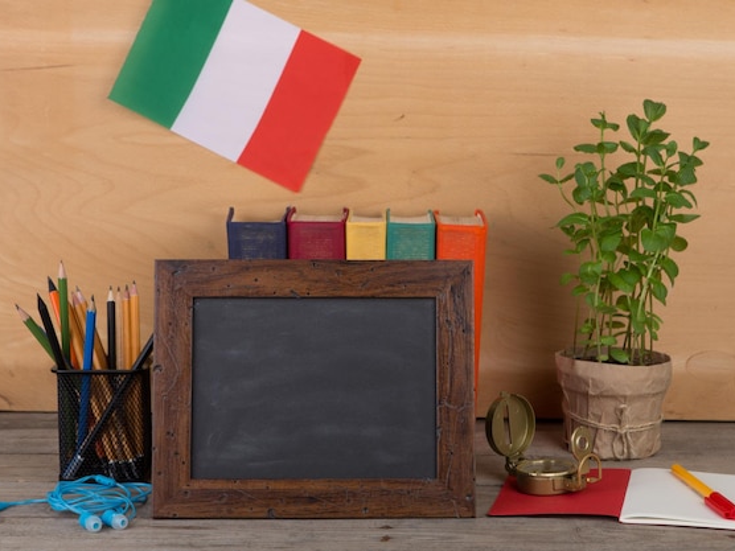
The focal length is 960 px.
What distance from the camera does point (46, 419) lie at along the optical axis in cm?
129

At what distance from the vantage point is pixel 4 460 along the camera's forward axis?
110 centimetres

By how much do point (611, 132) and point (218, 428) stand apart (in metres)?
0.67

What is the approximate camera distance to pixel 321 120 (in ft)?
4.20

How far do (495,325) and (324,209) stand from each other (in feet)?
0.92

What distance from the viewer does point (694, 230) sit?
50.7 inches

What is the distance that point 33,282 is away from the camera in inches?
51.5

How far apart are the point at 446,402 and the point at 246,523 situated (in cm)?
22

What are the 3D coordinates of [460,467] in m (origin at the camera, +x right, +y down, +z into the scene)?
(0.09, 0.18, 0.91)

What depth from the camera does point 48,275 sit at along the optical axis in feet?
4.28

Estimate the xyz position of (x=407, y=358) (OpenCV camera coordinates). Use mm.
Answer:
(39, 81, 941)

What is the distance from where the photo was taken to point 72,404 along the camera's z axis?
1021 millimetres

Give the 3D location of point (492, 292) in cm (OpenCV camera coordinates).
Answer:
(17, 2, 130)

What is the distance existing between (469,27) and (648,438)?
0.57 m

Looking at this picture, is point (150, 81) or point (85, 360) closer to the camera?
point (85, 360)

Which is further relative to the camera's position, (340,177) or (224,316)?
(340,177)

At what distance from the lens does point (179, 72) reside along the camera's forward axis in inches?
50.0

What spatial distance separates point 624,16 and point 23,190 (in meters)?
0.84

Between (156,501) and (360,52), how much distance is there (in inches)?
25.9

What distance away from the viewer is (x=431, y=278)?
0.94m

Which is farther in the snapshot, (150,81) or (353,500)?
(150,81)
